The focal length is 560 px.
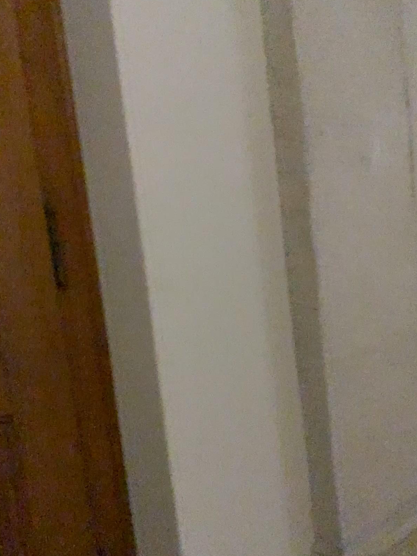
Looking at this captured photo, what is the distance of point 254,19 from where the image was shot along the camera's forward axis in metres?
1.59

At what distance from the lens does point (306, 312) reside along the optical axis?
163 centimetres

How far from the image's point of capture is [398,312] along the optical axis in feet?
6.32

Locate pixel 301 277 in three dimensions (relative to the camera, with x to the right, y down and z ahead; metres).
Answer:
(0.27, 0.00, 1.63)

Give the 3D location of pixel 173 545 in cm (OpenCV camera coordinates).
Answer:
(-9, 71, 150)

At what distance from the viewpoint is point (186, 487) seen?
58.9 inches

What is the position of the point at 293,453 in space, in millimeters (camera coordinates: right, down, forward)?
(266, 545, 1751)

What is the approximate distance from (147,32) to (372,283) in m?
1.02

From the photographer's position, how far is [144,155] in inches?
54.6

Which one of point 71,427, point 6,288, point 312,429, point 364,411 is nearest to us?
point 6,288

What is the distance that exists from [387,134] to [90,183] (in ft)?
3.26

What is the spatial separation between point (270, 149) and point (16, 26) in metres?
0.75

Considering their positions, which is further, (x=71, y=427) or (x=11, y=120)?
(x=71, y=427)

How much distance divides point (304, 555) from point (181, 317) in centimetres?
91

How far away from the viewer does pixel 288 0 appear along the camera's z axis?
153 centimetres

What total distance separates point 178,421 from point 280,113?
0.89m

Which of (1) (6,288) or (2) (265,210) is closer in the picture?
(1) (6,288)

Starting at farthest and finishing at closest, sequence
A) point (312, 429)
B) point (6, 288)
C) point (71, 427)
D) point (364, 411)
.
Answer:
1. point (364, 411)
2. point (312, 429)
3. point (71, 427)
4. point (6, 288)

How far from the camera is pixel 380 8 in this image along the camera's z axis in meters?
1.81

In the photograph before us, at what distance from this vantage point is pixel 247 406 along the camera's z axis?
163 centimetres

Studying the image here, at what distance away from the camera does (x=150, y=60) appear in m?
1.39

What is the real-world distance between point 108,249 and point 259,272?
0.46 m

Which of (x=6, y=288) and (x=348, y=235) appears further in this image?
(x=348, y=235)
